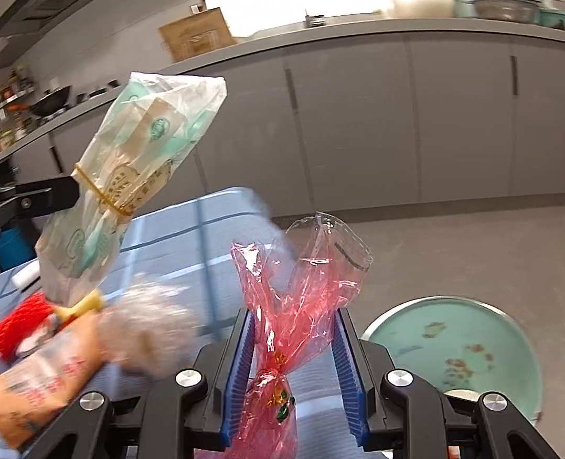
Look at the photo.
> what is distance between the teal basin located at (x=489, y=329) and the grey cabinets located at (x=447, y=119)
No need to be exact.
~36 inches
> How far does the grey cabinets located at (x=447, y=119) lie from the point of view of this shot? No need to be exact.
~39 inches
> Give the depth of the spot at (x=401, y=298) relative to the camera. No need to be exact.
~36 inches
> Range to the teal basin located at (x=489, y=329)? No need to be exact.
~13 inches
> Seen from the camera, which is farther off, the spot at (x=137, y=294) or the spot at (x=379, y=9)?
The spot at (x=379, y=9)
> what's the gap in depth from the spot at (x=210, y=423) to the spot at (x=211, y=179)
No need to be exact.
~48 inches
